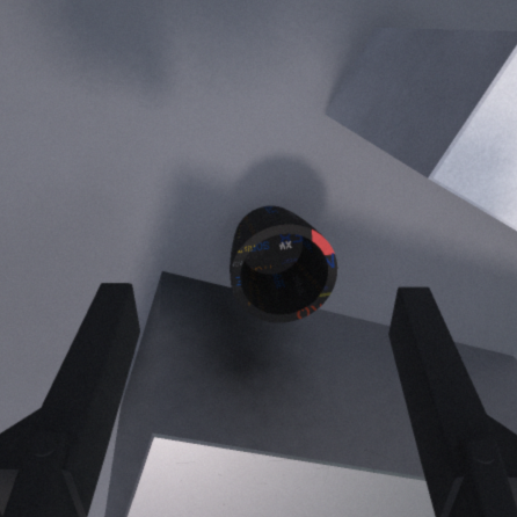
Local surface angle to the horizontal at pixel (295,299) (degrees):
85°
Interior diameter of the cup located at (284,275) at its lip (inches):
1.5 in
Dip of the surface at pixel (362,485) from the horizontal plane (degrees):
0°
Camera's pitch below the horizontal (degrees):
65°
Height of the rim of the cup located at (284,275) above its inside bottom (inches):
1.3 in
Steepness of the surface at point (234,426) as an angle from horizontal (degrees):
90°
